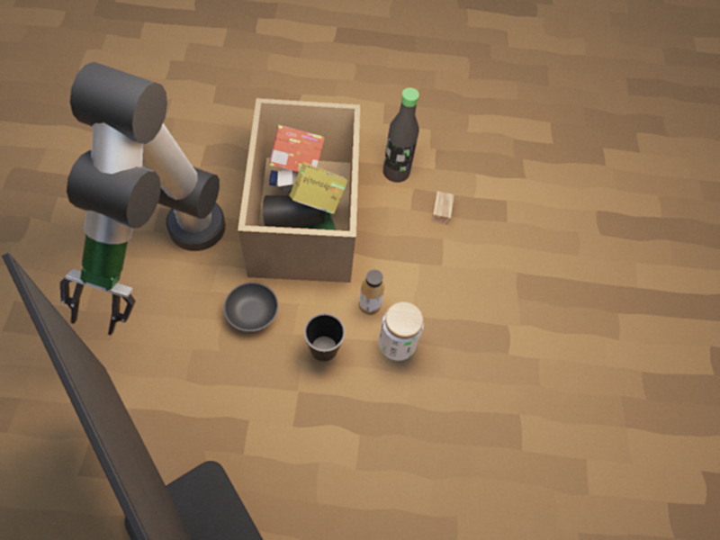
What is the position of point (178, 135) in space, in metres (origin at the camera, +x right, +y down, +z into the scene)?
(-0.395, -0.293, 1.383)

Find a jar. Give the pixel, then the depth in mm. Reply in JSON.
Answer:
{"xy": [400, 330], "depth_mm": 1070}

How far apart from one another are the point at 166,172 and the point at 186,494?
1.697 feet

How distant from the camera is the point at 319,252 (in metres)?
1.136

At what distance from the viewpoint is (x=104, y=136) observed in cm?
84.4

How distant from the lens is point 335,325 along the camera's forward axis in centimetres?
113.0

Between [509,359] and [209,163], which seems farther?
[209,163]

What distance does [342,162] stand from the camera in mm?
1372

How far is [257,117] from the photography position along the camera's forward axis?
120.0 centimetres

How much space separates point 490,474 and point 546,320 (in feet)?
1.051

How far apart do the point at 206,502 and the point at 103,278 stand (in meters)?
0.391

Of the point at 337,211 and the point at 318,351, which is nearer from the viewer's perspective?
the point at 318,351

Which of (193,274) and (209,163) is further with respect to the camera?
(209,163)

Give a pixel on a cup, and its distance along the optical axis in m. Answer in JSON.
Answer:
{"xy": [324, 336], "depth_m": 1.172}

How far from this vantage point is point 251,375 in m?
1.133

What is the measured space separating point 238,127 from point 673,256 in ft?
3.161

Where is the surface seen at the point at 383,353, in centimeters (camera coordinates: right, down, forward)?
(4.3, 15.2, 115.8)

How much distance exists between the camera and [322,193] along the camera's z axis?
117.3cm

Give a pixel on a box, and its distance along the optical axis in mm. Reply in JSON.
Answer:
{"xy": [295, 148], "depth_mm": 1175}

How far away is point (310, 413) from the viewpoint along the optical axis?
1107 millimetres
